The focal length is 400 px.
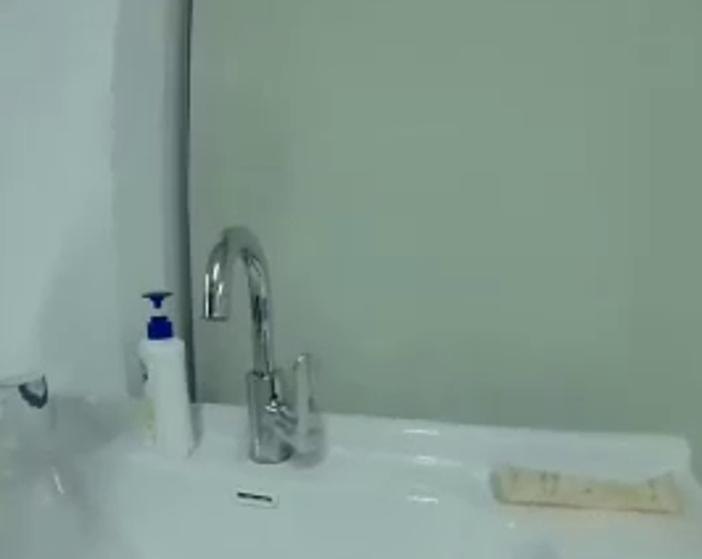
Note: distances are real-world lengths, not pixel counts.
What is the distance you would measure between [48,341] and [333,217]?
500 millimetres

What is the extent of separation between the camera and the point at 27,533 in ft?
0.992

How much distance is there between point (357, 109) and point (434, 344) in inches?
14.45

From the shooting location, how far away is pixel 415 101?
592mm

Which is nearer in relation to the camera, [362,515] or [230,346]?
[362,515]

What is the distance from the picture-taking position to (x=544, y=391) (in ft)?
1.820

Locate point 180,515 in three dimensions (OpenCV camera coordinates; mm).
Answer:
(-190, 262, 367)

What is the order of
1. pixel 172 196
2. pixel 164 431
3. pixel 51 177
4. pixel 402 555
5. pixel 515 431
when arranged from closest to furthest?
pixel 402 555
pixel 164 431
pixel 515 431
pixel 51 177
pixel 172 196

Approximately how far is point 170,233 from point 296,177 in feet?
0.751

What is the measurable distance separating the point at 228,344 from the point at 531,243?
1.618 ft

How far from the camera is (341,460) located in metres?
0.426

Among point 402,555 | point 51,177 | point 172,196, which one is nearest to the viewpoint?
point 402,555

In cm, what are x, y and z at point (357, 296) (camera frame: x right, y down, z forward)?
(1.0, 2.5, 60.8)

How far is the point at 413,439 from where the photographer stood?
44.7 cm

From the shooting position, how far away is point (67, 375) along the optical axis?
1.720 ft

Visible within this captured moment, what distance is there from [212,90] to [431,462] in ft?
2.183

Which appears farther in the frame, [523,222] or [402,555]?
[523,222]

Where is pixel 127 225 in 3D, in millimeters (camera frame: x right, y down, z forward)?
(-321, -92, 540)

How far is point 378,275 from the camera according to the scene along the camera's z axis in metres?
0.602

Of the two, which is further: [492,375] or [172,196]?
[172,196]

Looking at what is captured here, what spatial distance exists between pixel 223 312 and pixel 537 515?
1.160 feet

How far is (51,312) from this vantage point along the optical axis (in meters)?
0.529

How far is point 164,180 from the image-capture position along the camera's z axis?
2.055 feet
